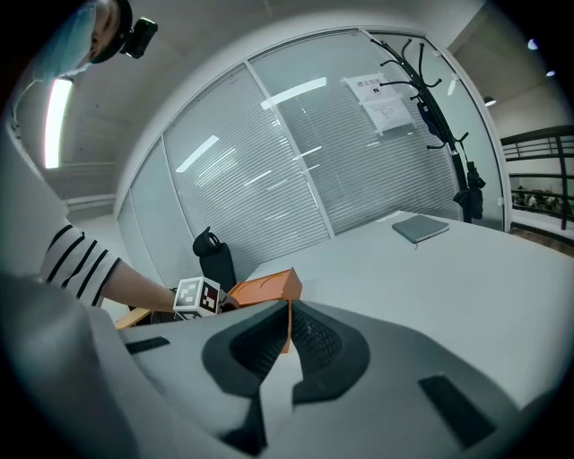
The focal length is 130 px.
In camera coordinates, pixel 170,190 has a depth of 1.03 m.
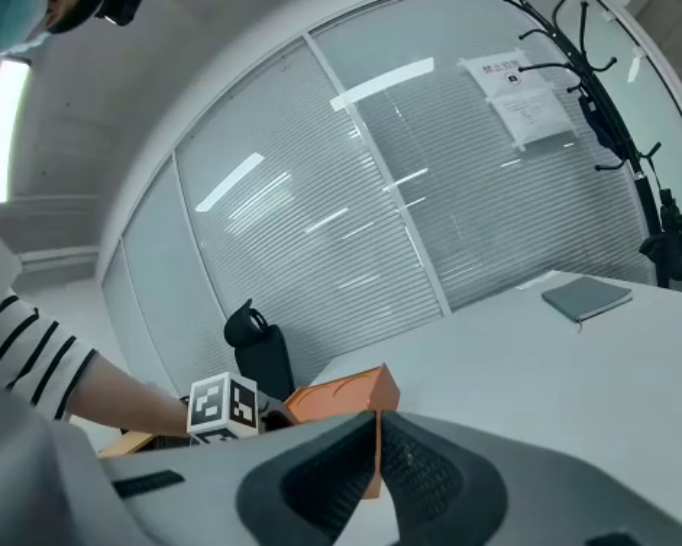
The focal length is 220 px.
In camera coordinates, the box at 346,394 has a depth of 0.39 m.
